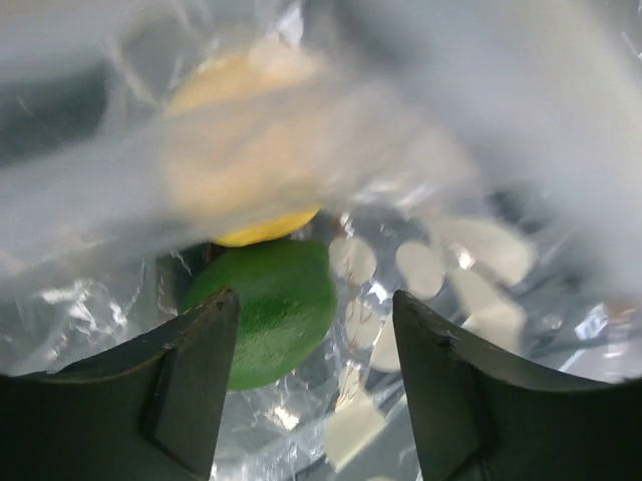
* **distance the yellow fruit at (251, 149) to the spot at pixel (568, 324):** 31.9 centimetres
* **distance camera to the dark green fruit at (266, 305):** 18.0 centimetres
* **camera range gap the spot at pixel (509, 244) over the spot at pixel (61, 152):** 12.2 centimetres
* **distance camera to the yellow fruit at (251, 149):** 20.3 centimetres
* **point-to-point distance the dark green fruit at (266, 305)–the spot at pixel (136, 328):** 8.2 centimetres
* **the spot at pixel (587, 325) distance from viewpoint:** 36.1 centimetres
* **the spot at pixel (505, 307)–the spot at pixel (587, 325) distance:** 11.4 centimetres
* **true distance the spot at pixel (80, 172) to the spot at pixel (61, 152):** 1.1 centimetres
